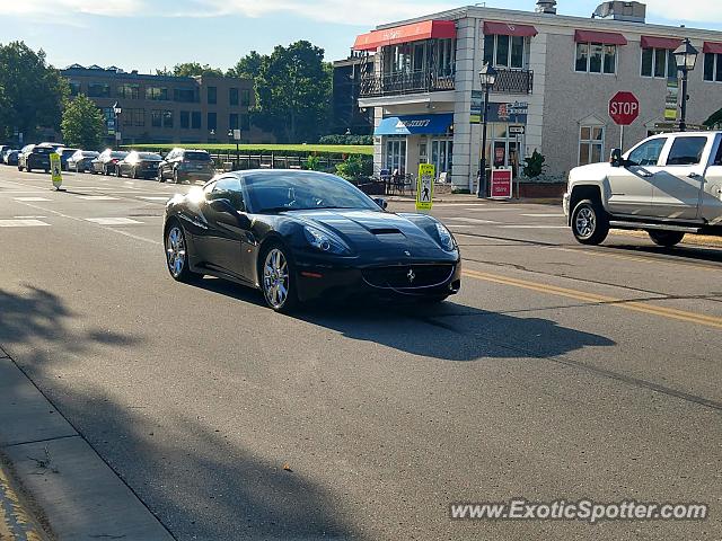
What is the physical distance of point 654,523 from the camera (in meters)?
4.35

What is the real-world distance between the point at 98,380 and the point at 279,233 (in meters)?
2.96

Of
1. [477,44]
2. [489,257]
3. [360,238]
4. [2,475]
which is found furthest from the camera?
[477,44]

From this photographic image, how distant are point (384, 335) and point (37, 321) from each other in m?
3.22

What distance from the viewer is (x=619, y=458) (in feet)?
17.2

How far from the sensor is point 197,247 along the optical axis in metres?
11.2

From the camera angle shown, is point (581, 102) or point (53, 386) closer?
point (53, 386)

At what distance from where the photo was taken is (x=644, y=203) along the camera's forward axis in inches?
669

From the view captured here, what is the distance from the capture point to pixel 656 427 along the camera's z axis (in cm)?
580

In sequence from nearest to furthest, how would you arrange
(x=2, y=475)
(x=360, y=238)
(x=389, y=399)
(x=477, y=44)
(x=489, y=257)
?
1. (x=2, y=475)
2. (x=389, y=399)
3. (x=360, y=238)
4. (x=489, y=257)
5. (x=477, y=44)

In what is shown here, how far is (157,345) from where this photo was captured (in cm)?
809

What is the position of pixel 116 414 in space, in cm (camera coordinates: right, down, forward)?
(-149, 88, 607)

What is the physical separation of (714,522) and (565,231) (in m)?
17.9

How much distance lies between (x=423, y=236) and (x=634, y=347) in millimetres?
2374

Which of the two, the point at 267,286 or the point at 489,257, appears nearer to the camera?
the point at 267,286

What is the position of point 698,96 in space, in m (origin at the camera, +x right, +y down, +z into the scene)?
(16.61, -8.57, 48.94)

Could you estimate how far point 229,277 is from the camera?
1061 cm

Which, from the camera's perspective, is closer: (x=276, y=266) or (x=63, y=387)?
(x=63, y=387)

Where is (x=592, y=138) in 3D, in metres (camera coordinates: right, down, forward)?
(10.84, -6.20, 46.56)

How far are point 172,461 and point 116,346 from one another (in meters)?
3.05

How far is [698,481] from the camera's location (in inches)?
193

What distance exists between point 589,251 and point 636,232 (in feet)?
16.8

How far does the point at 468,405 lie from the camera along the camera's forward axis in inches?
247
